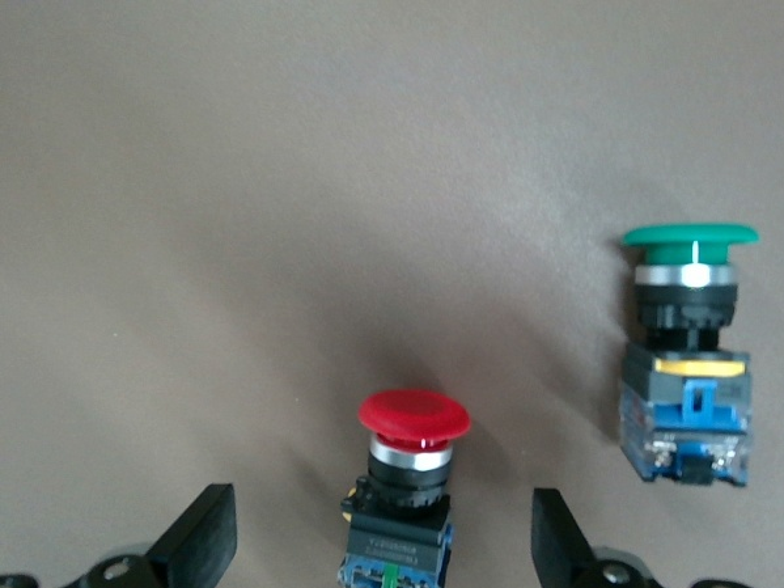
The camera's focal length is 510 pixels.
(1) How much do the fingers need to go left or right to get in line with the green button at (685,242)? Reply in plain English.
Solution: The off-center distance of the green button at (685,242) from the gripper centerline is 3.5 in right.
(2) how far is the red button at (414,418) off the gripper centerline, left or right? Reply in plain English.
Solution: For the fingers to line up with the red button at (414,418), the hand should shift 0.3 in right.
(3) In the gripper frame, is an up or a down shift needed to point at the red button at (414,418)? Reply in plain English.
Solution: In the gripper frame, the vertical direction toward the red button at (414,418) is up.
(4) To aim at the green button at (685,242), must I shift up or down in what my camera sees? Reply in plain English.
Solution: To point straight at the green button at (685,242), the robot's hand shifts in its camera picture up.
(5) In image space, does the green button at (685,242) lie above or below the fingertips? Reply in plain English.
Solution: In the frame, the green button at (685,242) is above the fingertips.
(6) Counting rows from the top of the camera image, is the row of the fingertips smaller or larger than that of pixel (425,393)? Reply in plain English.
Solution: The row number is larger for the fingertips.
